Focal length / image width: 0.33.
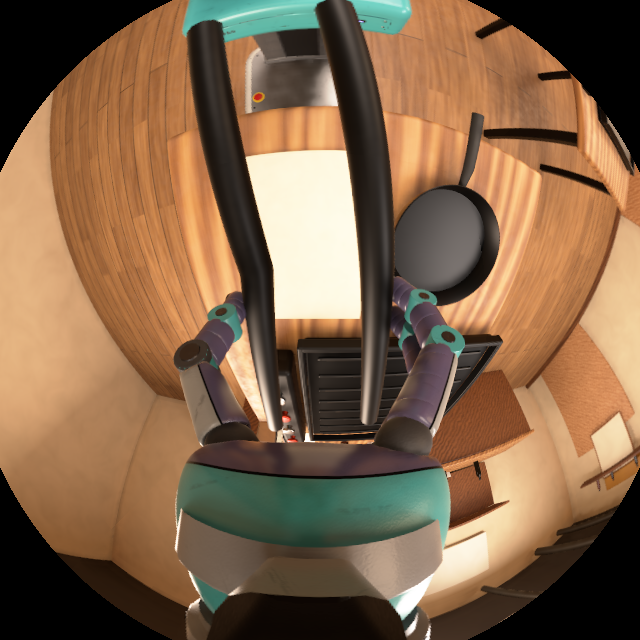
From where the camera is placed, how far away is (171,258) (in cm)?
114.1

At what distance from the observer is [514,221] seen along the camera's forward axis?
1.018ft

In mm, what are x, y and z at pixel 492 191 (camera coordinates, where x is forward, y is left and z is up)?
(281, -361, 269)

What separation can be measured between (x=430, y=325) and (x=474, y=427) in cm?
222.4

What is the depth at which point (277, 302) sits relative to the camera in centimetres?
47.1

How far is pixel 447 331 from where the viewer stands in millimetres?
71

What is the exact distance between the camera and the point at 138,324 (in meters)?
1.527

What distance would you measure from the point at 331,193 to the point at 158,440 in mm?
3216

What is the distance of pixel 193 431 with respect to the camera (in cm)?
210.2

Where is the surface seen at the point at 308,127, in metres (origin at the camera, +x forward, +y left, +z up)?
(0.248, 0.019, 0.317)

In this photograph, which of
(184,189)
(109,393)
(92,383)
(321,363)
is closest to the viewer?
(184,189)

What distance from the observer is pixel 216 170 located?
6.3 centimetres

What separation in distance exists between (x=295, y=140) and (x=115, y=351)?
294.9cm

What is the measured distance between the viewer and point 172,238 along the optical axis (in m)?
1.054

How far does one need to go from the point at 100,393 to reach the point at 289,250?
2.822 m

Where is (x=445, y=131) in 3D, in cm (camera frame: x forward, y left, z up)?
(22.5, -22.6, 34.0)

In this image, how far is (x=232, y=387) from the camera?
6.807ft

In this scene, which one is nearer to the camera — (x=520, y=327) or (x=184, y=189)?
(x=184, y=189)

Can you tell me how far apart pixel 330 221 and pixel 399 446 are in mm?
377

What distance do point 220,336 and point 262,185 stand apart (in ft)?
1.096

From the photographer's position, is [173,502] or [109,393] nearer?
[173,502]

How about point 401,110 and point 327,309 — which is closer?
point 327,309

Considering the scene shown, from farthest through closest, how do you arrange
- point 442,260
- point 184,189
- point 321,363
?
point 321,363 > point 442,260 > point 184,189
